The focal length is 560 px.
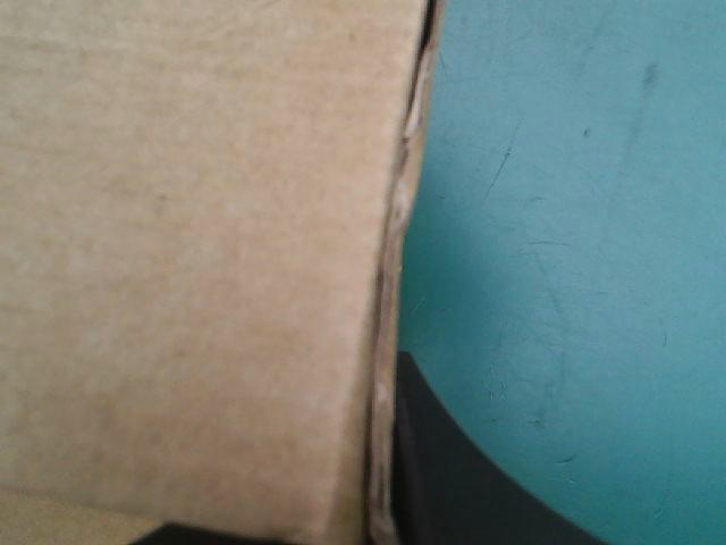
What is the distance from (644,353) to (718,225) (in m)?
0.066

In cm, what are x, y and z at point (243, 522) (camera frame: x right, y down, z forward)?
(-1.3, 3.0, 6.2)

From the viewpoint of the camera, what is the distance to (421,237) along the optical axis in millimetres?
273

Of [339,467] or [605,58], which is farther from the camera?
[605,58]

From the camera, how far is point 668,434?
0.262 meters

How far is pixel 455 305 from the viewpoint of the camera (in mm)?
272

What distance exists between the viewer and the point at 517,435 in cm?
27.1

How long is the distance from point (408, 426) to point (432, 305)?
18.8 centimetres

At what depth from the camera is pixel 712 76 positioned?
0.828 feet

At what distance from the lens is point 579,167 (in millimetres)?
262

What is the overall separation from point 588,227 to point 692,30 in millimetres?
98

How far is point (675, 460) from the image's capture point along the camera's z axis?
26.2 cm

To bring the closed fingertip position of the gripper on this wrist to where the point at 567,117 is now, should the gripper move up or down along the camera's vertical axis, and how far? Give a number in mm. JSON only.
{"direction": "up", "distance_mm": 92}

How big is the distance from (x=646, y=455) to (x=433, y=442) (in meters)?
0.228

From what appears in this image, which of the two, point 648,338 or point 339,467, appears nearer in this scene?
point 339,467

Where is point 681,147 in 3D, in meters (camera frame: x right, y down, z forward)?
(0.144, -0.045, 0.255)

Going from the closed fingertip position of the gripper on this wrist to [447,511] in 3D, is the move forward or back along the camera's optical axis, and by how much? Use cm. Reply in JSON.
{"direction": "back", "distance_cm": 5.6}

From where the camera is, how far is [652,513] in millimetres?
265

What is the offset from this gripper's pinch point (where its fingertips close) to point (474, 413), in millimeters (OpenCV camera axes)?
(54, 49, 151)

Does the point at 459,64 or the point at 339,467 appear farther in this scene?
the point at 459,64

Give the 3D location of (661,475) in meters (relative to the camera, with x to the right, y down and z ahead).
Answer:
(0.140, 0.107, 0.263)

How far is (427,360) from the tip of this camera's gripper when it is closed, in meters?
0.158

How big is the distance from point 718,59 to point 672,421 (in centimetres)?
16.5

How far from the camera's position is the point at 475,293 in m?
0.271

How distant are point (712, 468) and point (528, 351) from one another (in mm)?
98
